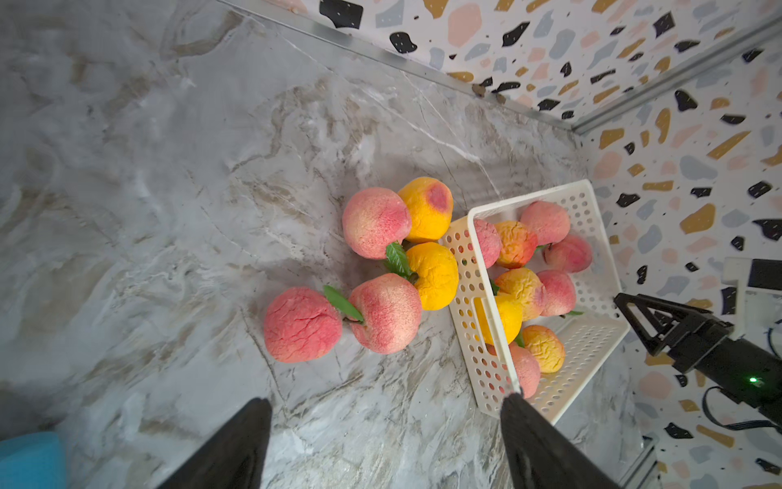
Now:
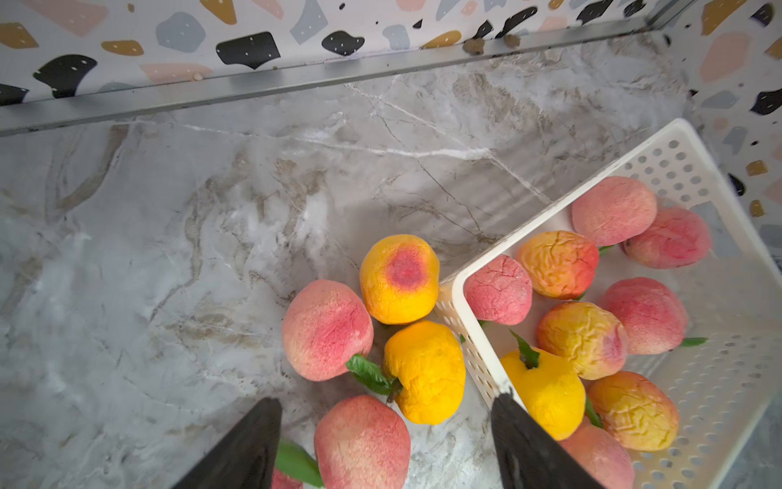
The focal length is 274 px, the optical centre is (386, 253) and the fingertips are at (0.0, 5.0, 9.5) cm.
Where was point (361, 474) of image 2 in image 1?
[401, 308]
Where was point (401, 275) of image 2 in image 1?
[435, 200]
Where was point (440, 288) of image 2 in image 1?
[450, 223]
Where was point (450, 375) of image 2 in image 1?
[453, 274]
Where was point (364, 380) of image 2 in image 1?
[393, 266]
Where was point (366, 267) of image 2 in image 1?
[409, 190]
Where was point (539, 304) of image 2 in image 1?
[495, 268]
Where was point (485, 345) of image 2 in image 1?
[479, 258]
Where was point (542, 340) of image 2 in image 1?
[496, 289]
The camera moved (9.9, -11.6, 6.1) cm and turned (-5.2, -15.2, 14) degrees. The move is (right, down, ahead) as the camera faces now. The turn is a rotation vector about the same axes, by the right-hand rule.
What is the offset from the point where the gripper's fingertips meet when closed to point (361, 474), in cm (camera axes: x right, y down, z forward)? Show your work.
In image 1: (401, 308)
Lens distortion: small
Corrected for the turn = (401, 308) rotated by (5.2, 15.2, -14) degrees = (486, 270)
Parallax in y = 270 - 474 = -204 px
Pixels from centre = 270 - 253 = 17 px
Depth = (focal length · move down - pixels from centre · move ahead) / parallax = (274 · (-11.6) - 17 · 6.1) / (-204) = (-3178.4 - 103.7) / (-204) = -3282.1 / (-204) = 16.1 cm
Right of the camera ≈ -1.4 cm
Down from the camera ≈ 12.1 cm
Offset = (right, down, depth) - fingertips = (-1.4, 12.1, 16.1) - (0.0, 5.0, 9.5) = (-1.4, 7.1, 6.6) cm
Between the fingers? no
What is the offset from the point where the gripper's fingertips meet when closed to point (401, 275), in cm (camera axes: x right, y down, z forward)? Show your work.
In image 1: (435, 200)
Lens distortion: small
Corrected for the turn = (435, 200) rotated by (5.2, 15.2, -14) degrees = (498, 147)
Parallax in y = 147 - 275 = -128 px
Pixels from centre = 147 - 253 = -106 px
Depth = (focal length · move down - pixels from centre · move ahead) / parallax = (274 · (-11.6) - (-106) · 6.1) / (-128) = (-3178.4 - (-646.6)) / (-128) = -2531.8 / (-128) = 19.8 cm
Right of the camera = (x - centre x) · depth / focal length = (401 - 386) · 19.8 / 274 = 1.1 cm
Down from the camera = (y - centre y) · depth / focal length = (275 - 253) · 19.8 / 274 = 1.6 cm
Offset = (right, down, depth) - fingertips = (1.1, 1.6, 19.8) - (0.0, 5.0, 9.5) = (1.1, -3.4, 10.3) cm
Between the fingers? no
